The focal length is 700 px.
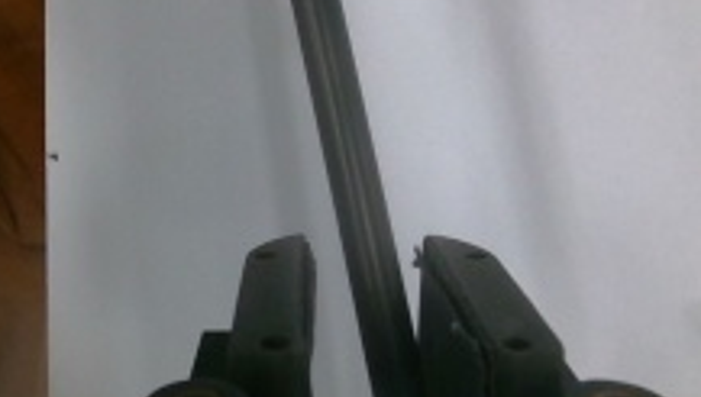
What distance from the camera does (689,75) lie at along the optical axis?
0.520 feet

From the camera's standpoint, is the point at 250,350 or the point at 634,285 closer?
the point at 250,350

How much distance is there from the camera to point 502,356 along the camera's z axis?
70mm

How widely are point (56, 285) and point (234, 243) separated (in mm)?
45

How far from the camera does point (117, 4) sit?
172mm

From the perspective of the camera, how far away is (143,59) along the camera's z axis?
17.0 centimetres

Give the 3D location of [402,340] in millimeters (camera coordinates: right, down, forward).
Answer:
(6, 18, 87)

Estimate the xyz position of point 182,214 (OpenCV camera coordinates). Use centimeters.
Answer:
(-4.0, 0.4, 16.4)

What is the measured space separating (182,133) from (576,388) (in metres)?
0.119

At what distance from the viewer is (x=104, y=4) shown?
0.172 metres

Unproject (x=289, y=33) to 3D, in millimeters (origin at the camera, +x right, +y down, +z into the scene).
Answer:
(-15, -39, 168)

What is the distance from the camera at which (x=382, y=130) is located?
0.163m

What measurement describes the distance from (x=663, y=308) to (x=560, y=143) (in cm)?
4.1

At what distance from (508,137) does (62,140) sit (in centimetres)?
10.5

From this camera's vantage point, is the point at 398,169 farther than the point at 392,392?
Yes

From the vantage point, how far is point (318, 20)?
109 mm

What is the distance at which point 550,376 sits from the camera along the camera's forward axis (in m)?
0.071

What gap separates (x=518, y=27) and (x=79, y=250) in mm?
114

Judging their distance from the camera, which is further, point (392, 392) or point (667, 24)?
point (667, 24)

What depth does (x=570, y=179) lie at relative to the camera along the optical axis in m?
0.158

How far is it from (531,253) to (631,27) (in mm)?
54
